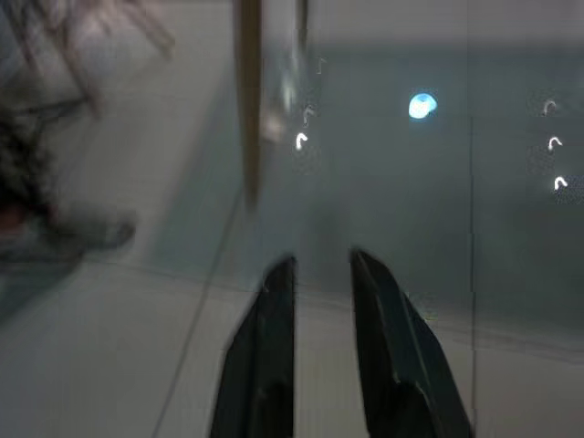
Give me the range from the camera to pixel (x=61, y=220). 924 mm
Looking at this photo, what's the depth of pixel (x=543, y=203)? 859 mm
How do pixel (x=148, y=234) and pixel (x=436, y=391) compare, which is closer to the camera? pixel (x=436, y=391)
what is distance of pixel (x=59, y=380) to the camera 799 mm
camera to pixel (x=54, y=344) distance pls 831 mm
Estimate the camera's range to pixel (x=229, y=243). 898 mm
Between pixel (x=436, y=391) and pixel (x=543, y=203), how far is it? 963 mm
